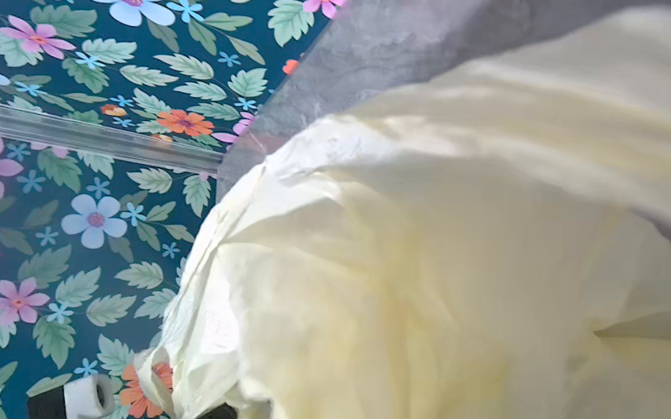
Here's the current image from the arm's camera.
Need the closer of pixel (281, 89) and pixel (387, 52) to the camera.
pixel (387, 52)
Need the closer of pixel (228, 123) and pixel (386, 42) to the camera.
pixel (386, 42)
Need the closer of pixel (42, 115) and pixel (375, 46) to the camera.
pixel (375, 46)
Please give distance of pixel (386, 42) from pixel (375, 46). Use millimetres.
about 16mm
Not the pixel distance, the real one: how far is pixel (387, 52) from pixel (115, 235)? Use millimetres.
about 614mm
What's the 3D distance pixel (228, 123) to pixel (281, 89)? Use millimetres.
about 199mm
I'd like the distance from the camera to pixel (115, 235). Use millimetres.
about 764mm
